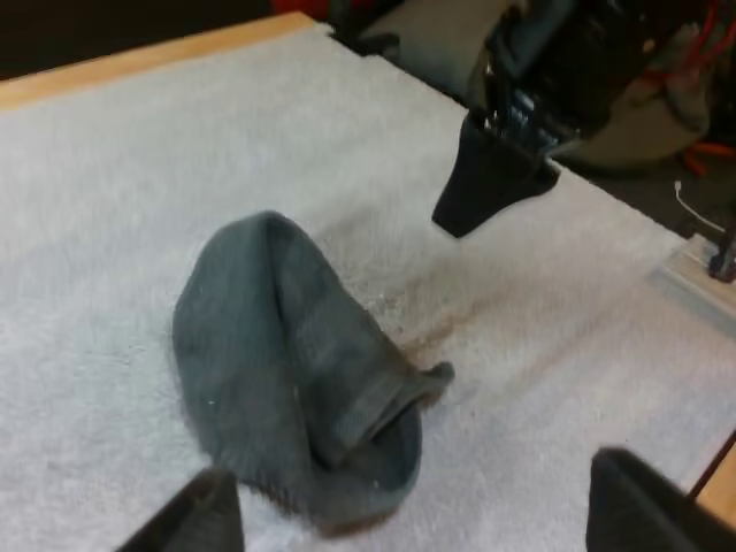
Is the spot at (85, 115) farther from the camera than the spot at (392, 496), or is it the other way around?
the spot at (85, 115)
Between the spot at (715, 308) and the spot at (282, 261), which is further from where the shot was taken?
the spot at (715, 308)
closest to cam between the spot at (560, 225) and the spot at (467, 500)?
the spot at (467, 500)
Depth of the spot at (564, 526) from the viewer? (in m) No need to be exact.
0.40 m
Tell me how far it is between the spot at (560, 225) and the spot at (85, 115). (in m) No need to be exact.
0.42 m
